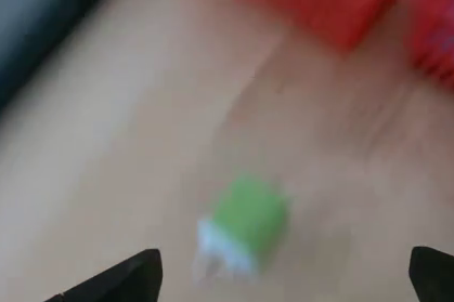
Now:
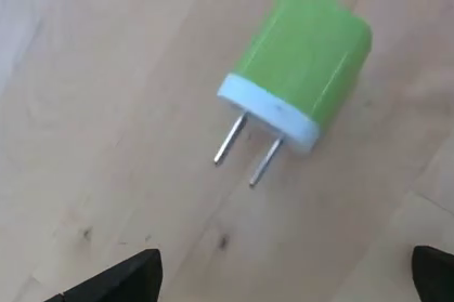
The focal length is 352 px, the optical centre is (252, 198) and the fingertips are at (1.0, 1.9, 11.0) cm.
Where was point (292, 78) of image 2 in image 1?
[237, 226]
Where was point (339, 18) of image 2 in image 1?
[264, 194]
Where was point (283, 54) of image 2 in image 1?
[233, 213]
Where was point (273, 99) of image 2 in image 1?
[227, 236]
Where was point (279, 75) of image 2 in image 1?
[230, 223]
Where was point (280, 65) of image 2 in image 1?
[230, 219]
